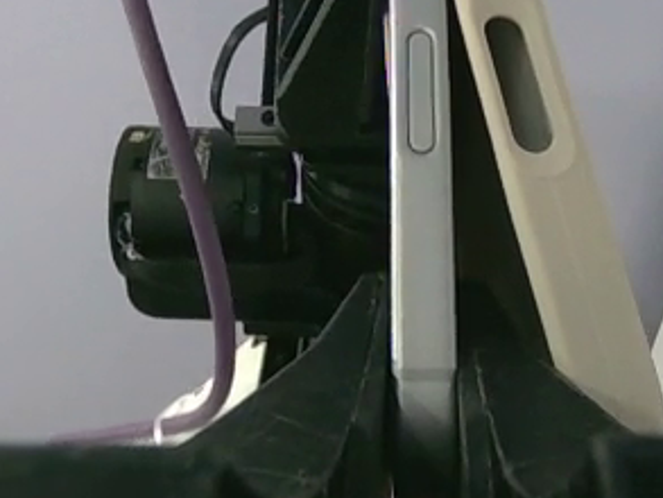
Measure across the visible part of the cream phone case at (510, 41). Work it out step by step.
Physical span ~ 1.1 cm
Edges: (467, 53), (548, 32)
Span in pixels = sqrt((548 - 467)**2 + (53 - 32)**2) = 84 px
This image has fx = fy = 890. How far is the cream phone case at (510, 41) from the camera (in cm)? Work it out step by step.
Distance from the camera = focal length * physical span / span in pixels = 890 * 1.1 / 84 = 11.7 cm
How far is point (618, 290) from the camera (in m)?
0.11
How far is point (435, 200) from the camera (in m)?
0.12
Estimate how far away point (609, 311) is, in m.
0.11
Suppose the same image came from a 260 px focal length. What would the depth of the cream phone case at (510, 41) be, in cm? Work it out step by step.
Distance from the camera = focal length * physical span / span in pixels = 260 * 1.1 / 84 = 3.4 cm
